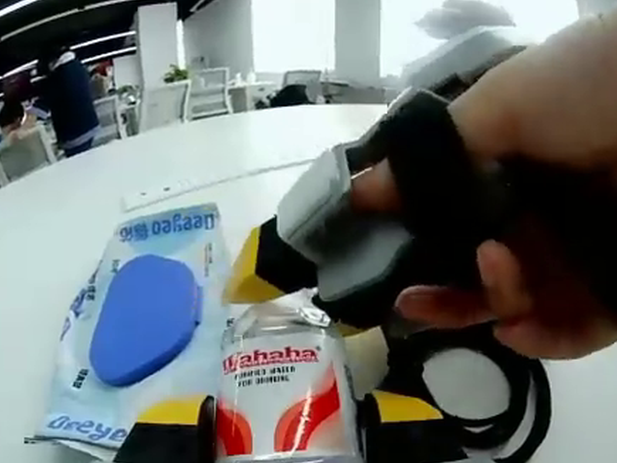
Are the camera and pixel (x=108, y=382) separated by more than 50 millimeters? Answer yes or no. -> yes
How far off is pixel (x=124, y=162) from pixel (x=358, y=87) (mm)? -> 2384 millimeters
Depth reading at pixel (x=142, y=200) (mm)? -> 347 millimeters
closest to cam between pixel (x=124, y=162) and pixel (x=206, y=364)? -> pixel (x=206, y=364)
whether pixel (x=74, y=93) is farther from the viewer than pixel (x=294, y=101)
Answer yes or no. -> no
